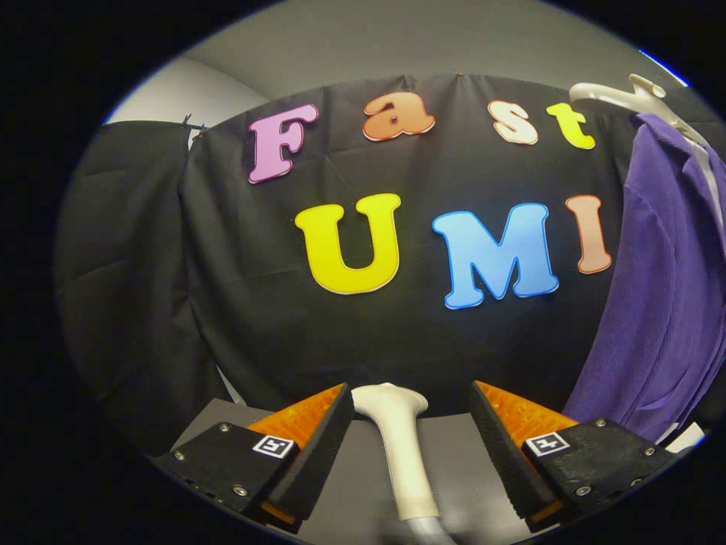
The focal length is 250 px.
A string stretched from the surface at (x=560, y=244) to the surface at (x=268, y=172) would measure 92.9 centimetres.
The depth at the surface at (x=560, y=244) is 56.3 centimetres.
The surface at (x=537, y=204) lies at a distance from the surface at (x=286, y=164) of about 76.6 centimetres.
Of the surface at (x=537, y=204) and the surface at (x=286, y=164), the camera is farther from the surface at (x=286, y=164).
The camera's distance to the surface at (x=348, y=191) comes out to 66.8 centimetres.
Looking through the camera, the surface at (x=268, y=172) is about 68.2 centimetres away.
